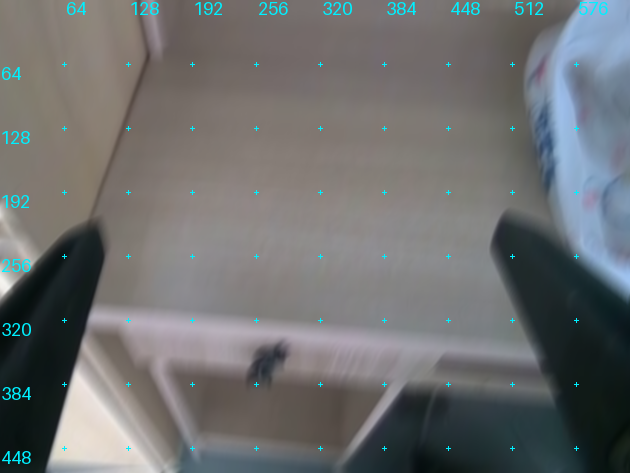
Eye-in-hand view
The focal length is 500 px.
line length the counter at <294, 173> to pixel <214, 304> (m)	0.151
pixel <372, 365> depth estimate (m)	0.460
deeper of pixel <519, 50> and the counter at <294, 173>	pixel <519, 50>
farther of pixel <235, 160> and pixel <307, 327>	pixel <235, 160>
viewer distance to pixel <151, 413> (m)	0.664
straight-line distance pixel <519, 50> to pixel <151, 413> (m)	0.644
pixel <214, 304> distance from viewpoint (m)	0.373
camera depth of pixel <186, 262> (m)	0.392
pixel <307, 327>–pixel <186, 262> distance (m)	0.109
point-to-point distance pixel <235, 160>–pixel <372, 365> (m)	0.224
